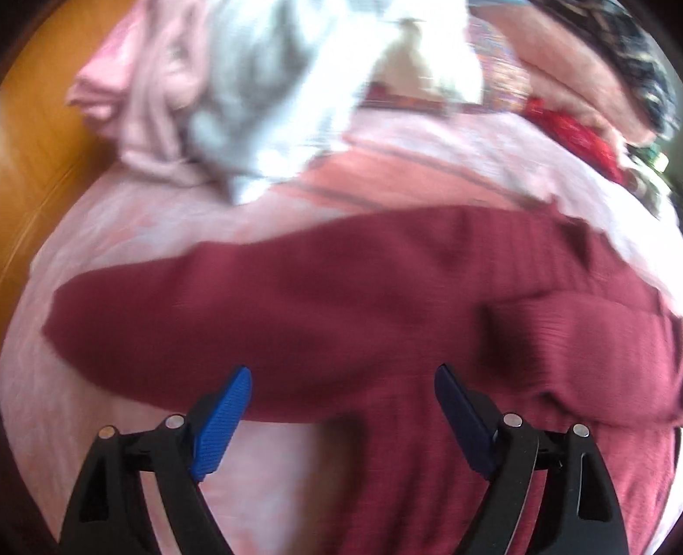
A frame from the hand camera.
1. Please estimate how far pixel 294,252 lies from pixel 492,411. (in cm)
17.9 cm.
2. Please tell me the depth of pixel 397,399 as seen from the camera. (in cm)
13.9 cm.
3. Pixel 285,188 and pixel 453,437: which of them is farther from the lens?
Pixel 285,188.
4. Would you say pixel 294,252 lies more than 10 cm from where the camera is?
Yep.
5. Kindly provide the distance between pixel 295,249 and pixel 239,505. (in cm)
19.5 cm.
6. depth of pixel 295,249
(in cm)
21.5 cm.
